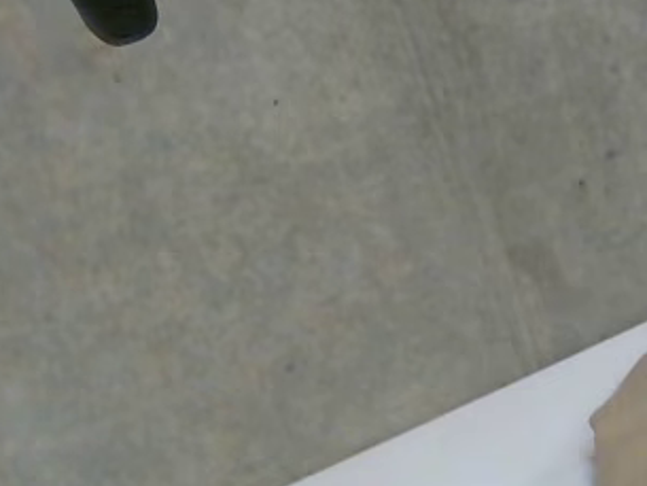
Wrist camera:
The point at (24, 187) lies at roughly 687 millimetres from the camera.
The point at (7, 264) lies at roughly 696 millimetres from the camera.
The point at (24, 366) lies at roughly 712 millimetres from the camera.
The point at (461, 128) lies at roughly 723 millimetres from the camera.
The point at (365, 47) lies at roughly 701 millimetres from the camera.
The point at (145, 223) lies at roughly 704 millimetres from the camera.
